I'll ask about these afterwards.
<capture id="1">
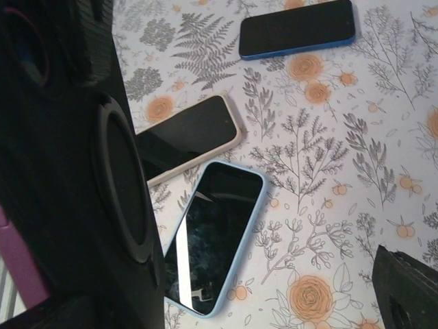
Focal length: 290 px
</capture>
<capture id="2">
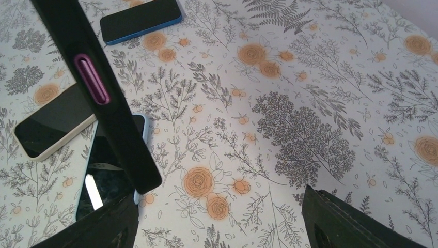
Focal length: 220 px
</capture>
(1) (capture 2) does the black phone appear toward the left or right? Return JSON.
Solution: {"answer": "left"}
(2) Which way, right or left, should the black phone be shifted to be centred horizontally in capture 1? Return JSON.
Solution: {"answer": "left"}
